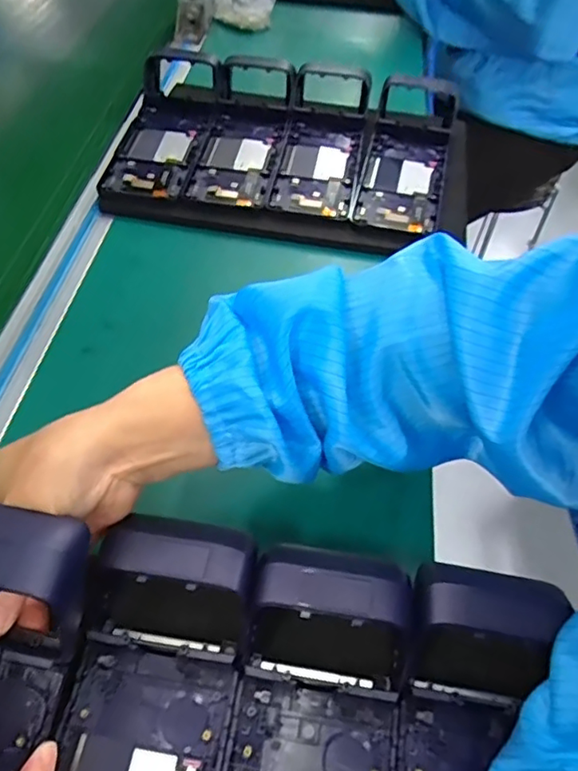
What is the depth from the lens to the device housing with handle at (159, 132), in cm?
60.1
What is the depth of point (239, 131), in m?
0.572
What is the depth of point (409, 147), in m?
0.559
